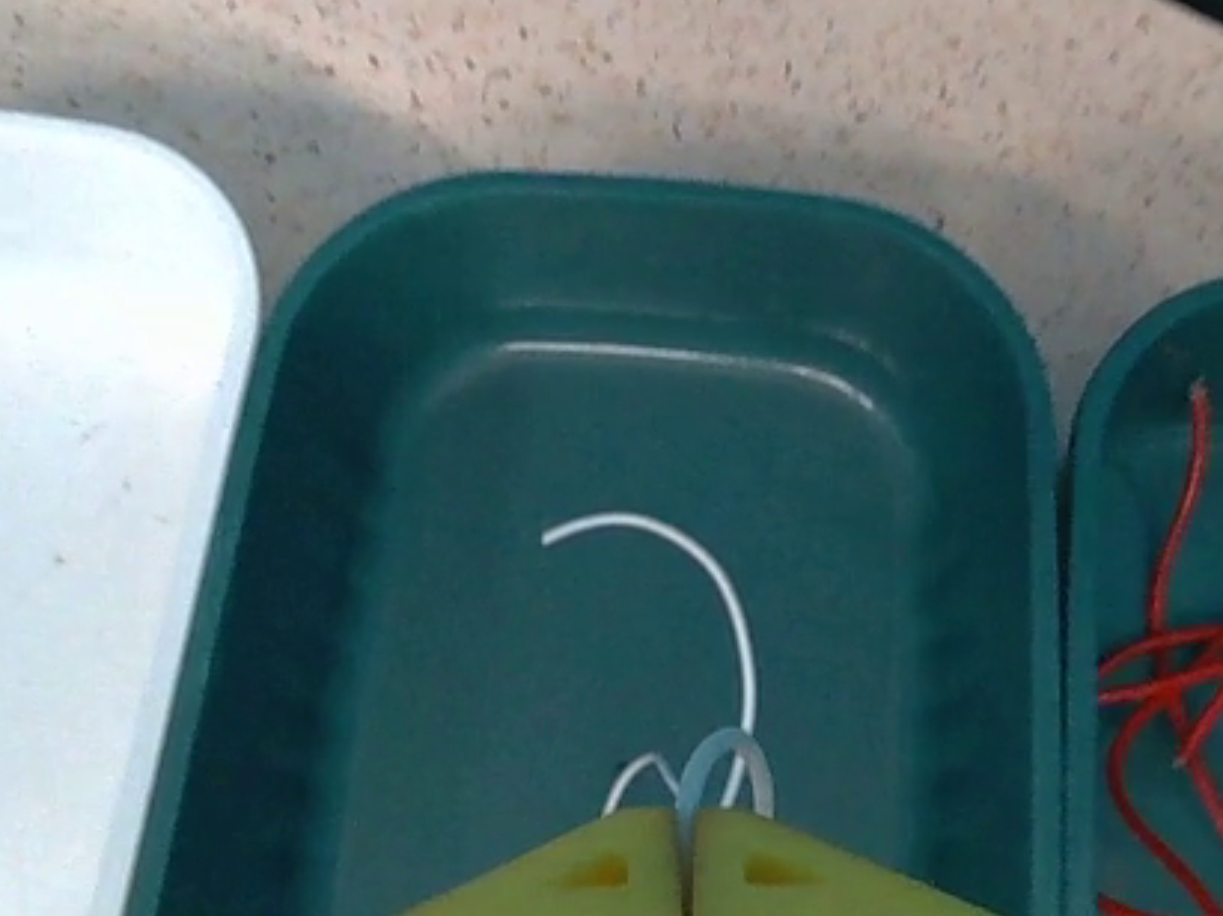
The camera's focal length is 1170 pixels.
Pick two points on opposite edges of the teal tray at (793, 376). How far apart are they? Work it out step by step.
Physical size: about 16.4 cm
Edges: (189, 661), (1055, 629)
Apparent size = sqrt((1055 - 189)^2 + (661 - 629)^2) = 867 px
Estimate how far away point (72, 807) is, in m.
0.270
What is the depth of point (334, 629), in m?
0.273
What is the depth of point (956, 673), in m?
0.263
